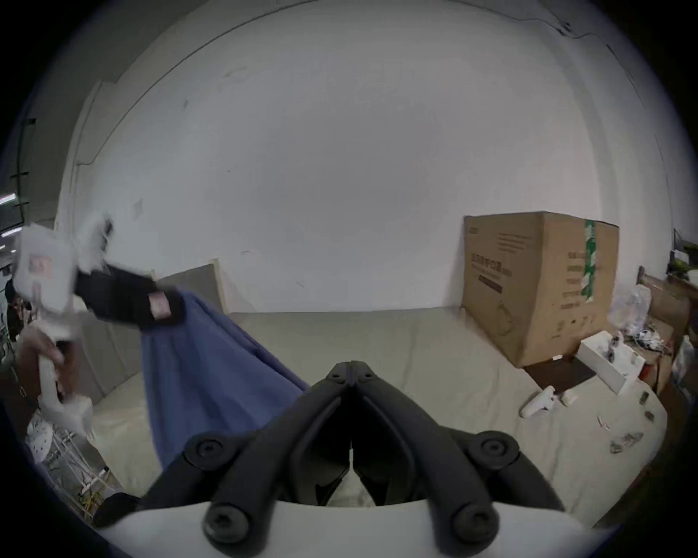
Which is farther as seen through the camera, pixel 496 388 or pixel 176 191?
pixel 176 191

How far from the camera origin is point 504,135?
2.517ft

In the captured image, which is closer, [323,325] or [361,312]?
[323,325]

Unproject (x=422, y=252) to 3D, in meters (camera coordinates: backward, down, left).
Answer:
(-1.045, -0.141, -0.391)

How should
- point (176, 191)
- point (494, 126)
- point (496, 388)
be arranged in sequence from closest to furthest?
1. point (496, 388)
2. point (494, 126)
3. point (176, 191)

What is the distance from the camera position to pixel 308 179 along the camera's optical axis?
103.5 cm

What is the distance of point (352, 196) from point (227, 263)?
92.1 centimetres

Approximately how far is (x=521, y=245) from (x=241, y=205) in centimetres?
141.5

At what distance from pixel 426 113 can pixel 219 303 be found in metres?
1.728

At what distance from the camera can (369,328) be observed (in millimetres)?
929

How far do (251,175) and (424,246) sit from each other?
1094mm

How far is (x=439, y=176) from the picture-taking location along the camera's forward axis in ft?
3.047

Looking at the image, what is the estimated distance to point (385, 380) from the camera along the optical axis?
0.577 metres

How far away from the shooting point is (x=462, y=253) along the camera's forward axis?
1.011m

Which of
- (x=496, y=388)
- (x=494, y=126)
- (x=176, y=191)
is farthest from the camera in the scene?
(x=176, y=191)

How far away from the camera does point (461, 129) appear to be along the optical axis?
2.699 feet

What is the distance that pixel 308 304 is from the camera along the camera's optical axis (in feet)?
3.959

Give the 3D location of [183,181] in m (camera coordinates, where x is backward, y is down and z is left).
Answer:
(-1.135, -0.754, 1.270)

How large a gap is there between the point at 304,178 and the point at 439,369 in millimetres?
1098

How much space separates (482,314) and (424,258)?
1.376 ft

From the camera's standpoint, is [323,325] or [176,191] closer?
[323,325]

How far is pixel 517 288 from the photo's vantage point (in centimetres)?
53.6

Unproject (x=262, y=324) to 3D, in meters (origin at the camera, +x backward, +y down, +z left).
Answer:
(-1.060, 0.248, 0.476)
